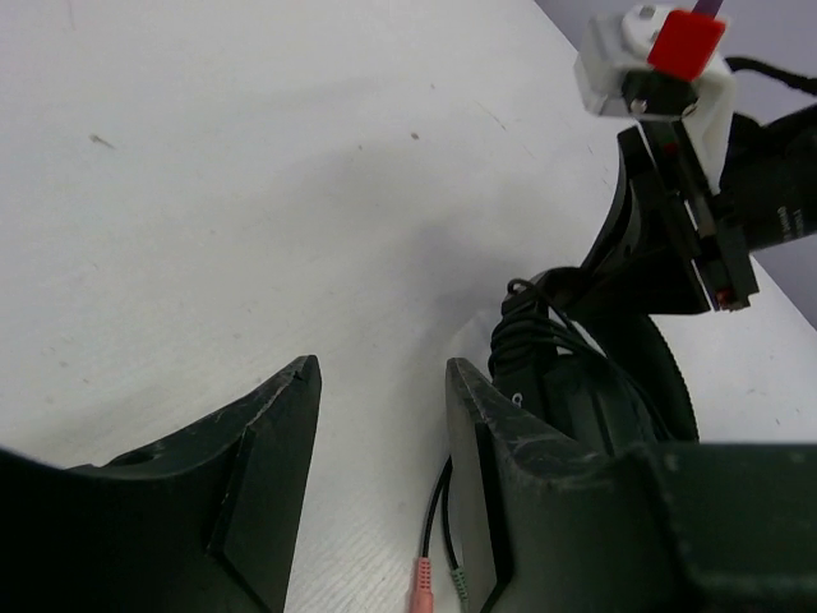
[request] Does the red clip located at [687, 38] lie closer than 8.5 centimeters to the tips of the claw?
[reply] nope
